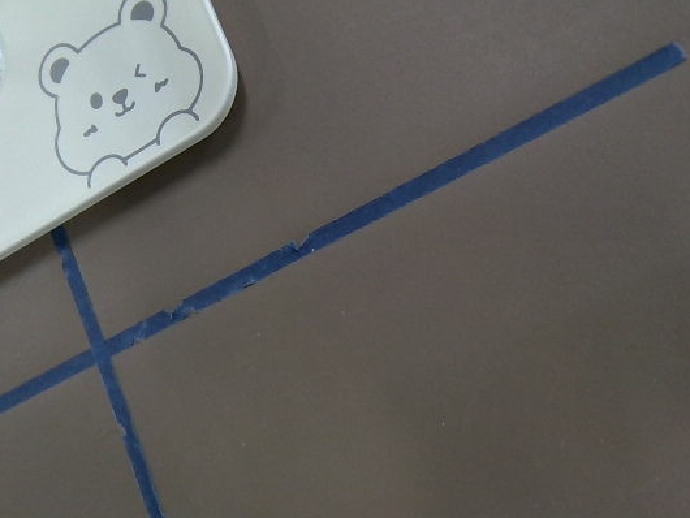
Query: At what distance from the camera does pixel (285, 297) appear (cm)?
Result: 30.6
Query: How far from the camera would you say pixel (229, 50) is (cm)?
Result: 32.0
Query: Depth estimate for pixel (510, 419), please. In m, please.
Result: 0.266
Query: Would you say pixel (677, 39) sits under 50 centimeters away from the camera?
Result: Yes.
